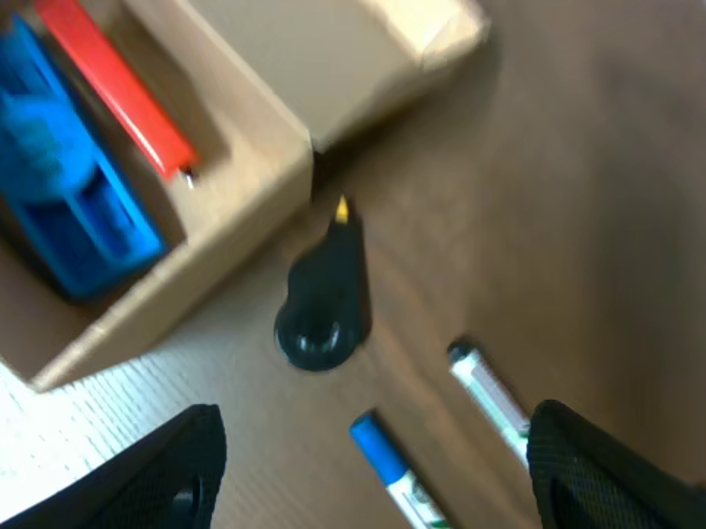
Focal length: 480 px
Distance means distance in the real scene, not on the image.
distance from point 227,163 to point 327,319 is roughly 10.8 cm
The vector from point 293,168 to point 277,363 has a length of 13.1 cm.
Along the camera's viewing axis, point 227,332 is 27.5 cm out.
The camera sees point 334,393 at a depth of 27.9 cm.
